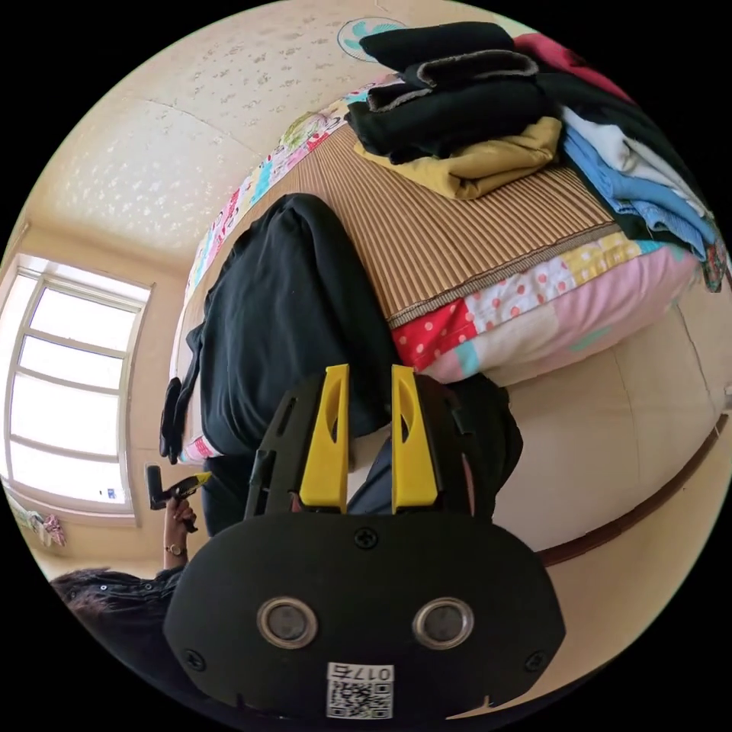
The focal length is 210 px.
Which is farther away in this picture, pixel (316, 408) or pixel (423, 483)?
pixel (316, 408)
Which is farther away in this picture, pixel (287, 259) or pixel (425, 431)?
pixel (287, 259)
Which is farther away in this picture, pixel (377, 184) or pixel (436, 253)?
pixel (377, 184)
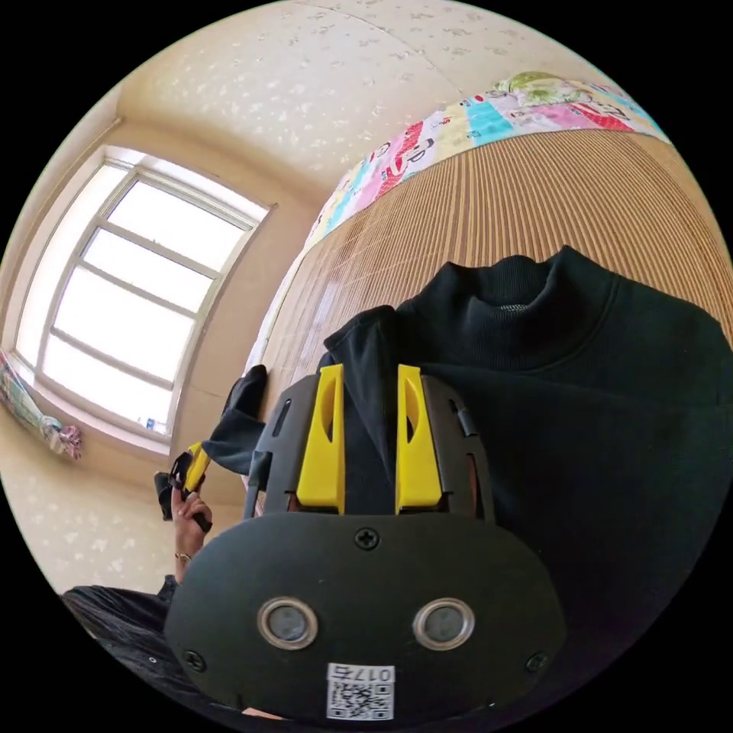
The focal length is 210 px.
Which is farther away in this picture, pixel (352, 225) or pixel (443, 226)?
pixel (352, 225)
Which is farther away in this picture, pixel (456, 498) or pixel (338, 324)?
pixel (338, 324)
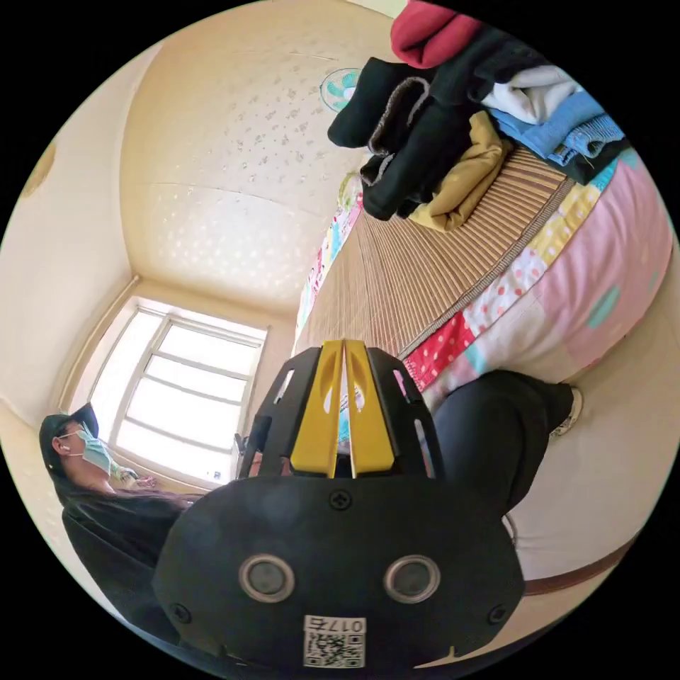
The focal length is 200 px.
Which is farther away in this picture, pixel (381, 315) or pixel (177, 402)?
pixel (177, 402)
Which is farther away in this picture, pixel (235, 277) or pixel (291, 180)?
pixel (235, 277)
